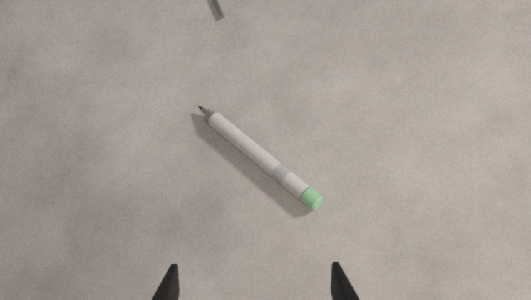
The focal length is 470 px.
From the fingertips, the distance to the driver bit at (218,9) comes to 0.223 m.
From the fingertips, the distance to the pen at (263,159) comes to 0.117 m.
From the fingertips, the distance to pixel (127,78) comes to 0.223 m.
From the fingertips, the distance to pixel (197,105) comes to 0.172 m.
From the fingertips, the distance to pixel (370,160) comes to 0.127 m.
